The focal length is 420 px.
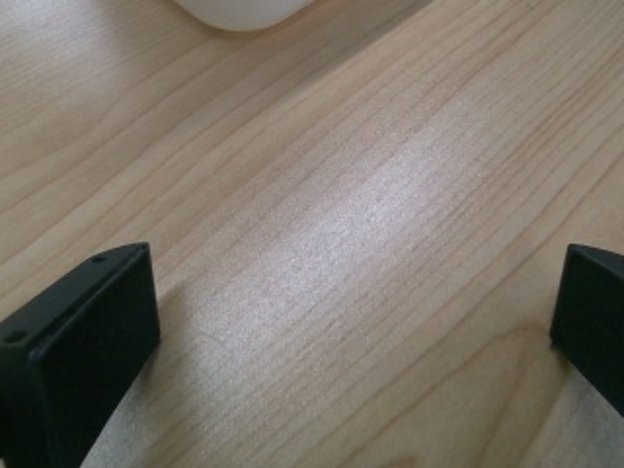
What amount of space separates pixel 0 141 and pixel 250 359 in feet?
0.336

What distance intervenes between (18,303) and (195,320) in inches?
1.76

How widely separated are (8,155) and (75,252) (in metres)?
0.042

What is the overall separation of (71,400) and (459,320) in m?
0.081

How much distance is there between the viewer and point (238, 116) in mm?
131

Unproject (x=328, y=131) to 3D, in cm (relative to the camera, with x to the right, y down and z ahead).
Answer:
(0.5, -3.1, 12.8)

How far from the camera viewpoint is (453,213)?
115 mm

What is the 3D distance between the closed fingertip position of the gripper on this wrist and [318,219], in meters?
0.015

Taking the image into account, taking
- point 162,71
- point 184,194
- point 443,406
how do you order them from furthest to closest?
point 162,71 → point 184,194 → point 443,406

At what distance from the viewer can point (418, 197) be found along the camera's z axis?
117mm

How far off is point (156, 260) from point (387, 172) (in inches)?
2.64

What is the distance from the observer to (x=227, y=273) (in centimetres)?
10.8

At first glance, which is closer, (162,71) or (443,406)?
(443,406)

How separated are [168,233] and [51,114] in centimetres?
6.0

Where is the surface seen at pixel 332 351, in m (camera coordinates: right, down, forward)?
(0.005, 0.028, 0.099)

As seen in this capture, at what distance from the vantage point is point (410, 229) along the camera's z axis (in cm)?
11.3

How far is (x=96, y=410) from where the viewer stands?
0.067m

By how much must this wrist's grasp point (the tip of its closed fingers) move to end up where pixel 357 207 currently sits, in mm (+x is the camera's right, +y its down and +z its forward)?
(1, -15, 3)

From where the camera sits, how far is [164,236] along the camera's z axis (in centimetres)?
11.3

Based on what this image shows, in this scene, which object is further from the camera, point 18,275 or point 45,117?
point 45,117

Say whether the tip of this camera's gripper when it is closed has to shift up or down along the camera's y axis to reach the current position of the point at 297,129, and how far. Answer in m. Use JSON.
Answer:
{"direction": "up", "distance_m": 0.039}

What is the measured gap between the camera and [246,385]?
0.096 metres

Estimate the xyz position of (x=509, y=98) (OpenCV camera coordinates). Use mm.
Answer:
(63, -43, 132)

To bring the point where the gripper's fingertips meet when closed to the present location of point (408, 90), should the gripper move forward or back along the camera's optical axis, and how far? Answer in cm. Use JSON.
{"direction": "forward", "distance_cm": 2.1}

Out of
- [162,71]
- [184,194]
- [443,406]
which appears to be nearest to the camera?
[443,406]

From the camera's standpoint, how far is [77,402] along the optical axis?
62mm
